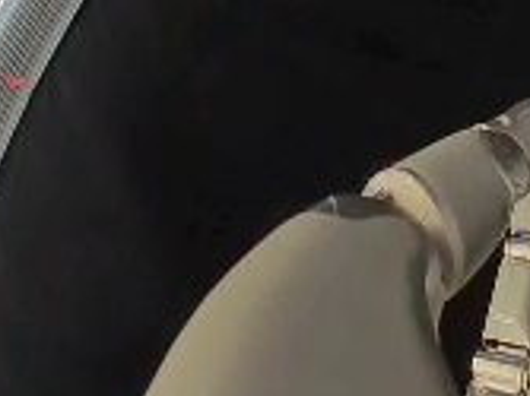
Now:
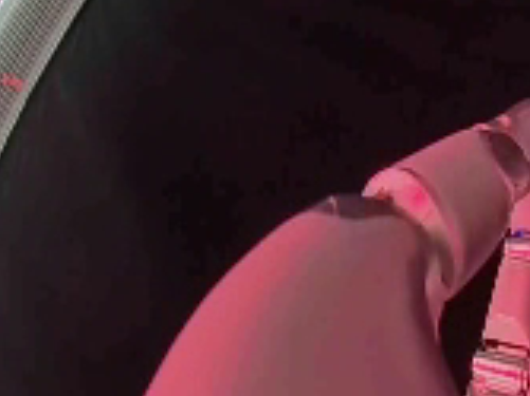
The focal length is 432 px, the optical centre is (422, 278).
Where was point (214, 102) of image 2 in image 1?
[216, 94]
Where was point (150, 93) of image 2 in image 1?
[152, 87]
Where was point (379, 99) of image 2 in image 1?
[382, 84]
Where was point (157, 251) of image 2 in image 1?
[162, 245]
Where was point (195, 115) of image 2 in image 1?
[197, 107]
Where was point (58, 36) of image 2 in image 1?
[59, 35]
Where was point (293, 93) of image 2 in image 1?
[295, 81]
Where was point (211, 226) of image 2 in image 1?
[215, 217]
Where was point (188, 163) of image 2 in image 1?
[192, 155]
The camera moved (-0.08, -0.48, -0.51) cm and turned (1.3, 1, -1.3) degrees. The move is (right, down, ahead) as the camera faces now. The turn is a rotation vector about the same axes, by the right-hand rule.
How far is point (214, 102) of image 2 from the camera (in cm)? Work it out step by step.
Match in image 1: (216, 94)
Lens distortion: too large to triangulate
Estimated depth: about 77.1 cm
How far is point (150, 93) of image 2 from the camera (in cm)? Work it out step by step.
Match in image 1: (152, 87)
Lens distortion: too large to triangulate
Estimated depth: about 79.7 cm
